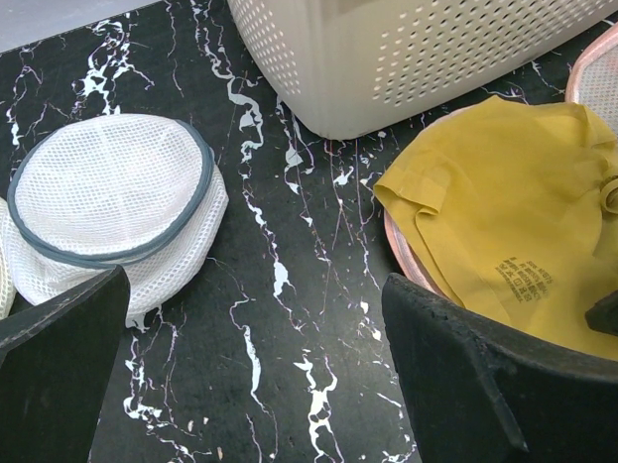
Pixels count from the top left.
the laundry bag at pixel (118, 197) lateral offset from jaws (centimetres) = 11.4 left
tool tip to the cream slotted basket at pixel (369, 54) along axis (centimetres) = 18.2
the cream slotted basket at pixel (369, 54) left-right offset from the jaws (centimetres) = 7.2 right
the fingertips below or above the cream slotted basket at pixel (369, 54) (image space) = below
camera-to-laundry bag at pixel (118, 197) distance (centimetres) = 35.3
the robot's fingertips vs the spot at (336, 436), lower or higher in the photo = higher
